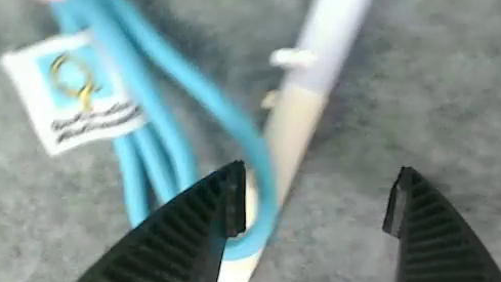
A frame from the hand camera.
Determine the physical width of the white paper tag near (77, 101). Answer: roughly 2.8 cm
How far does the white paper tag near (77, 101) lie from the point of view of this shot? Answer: roughly 12.7 cm
